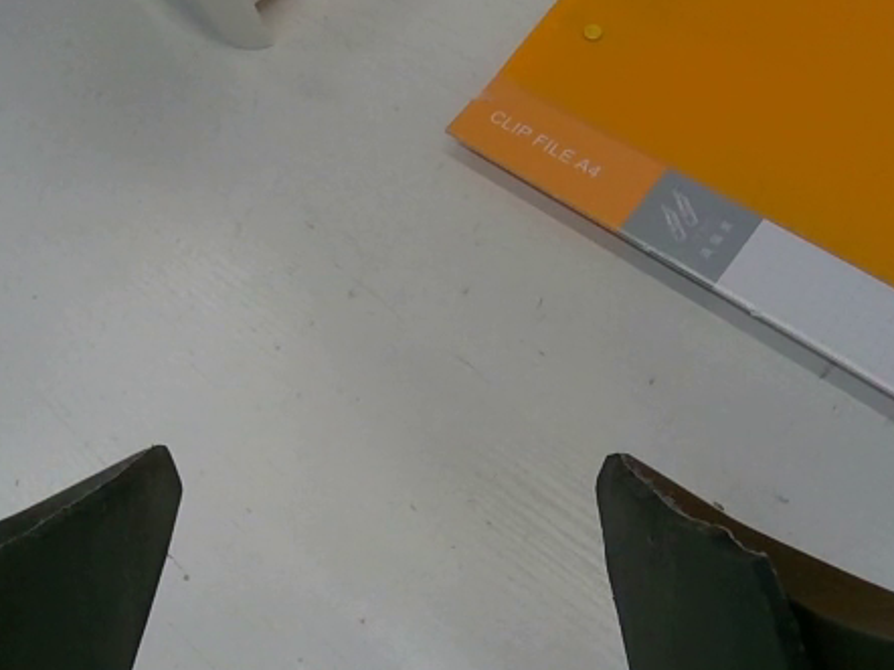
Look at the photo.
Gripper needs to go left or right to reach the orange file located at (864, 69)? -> Right
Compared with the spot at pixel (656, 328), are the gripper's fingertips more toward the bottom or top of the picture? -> Bottom
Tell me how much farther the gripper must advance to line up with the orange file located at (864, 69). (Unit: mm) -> 215 mm
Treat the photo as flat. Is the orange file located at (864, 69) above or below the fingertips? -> Above
